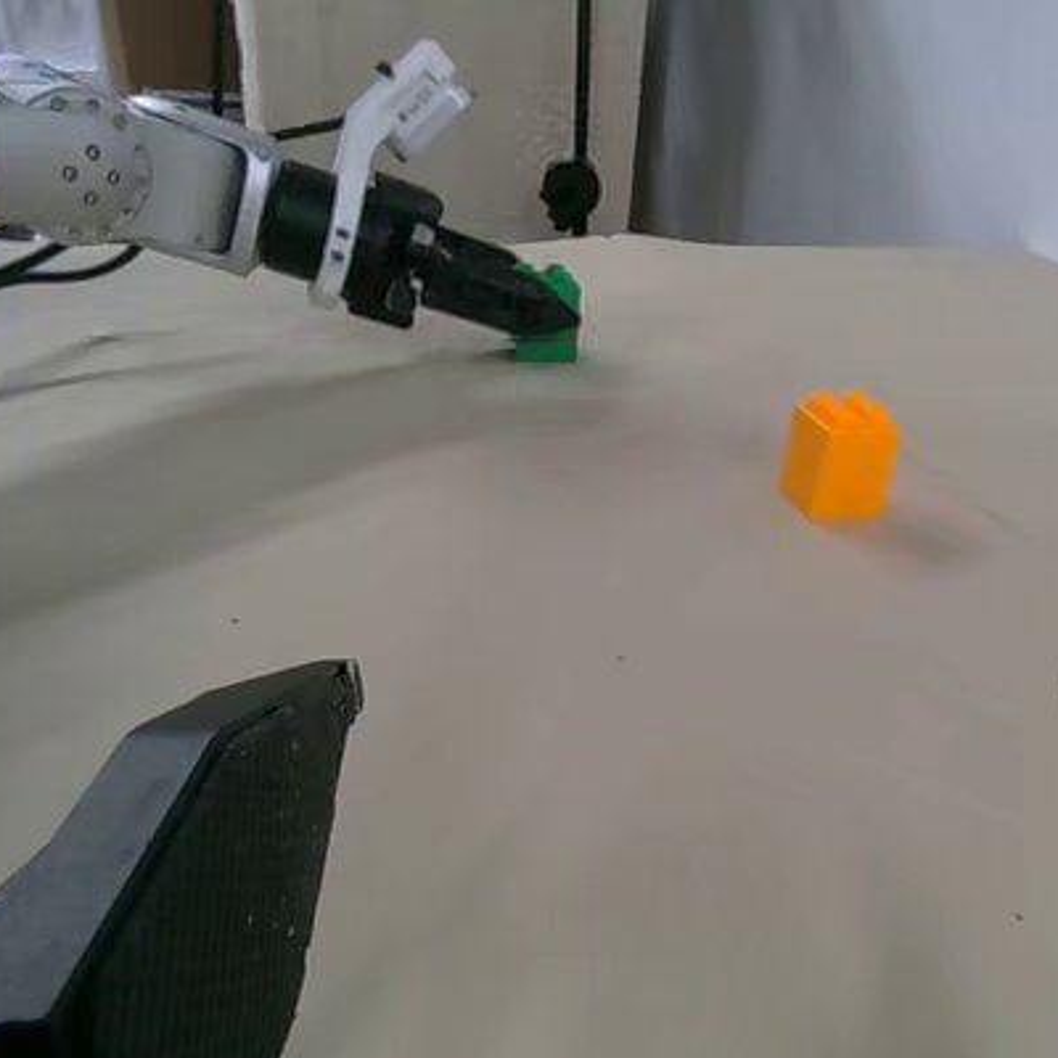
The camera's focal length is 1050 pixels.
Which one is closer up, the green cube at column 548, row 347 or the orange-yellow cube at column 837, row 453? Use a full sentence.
For the green cube at column 548, row 347 versus the orange-yellow cube at column 837, row 453, closer to the camera is the orange-yellow cube.
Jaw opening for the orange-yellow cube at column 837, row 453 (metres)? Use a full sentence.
To grasp the orange-yellow cube at column 837, row 453, the gripper must open about 0.043 m.
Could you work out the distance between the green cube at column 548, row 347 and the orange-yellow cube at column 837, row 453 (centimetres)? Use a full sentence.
The actual distance between the green cube at column 548, row 347 and the orange-yellow cube at column 837, row 453 is close to 19.1 cm.
